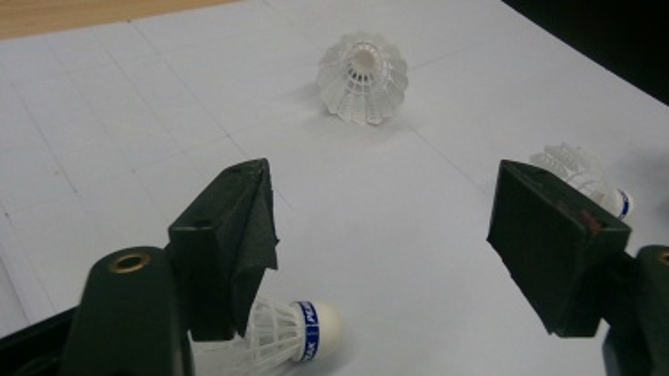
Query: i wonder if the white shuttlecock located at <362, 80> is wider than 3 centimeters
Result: Yes
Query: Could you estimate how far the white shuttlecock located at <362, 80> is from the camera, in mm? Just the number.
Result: 289
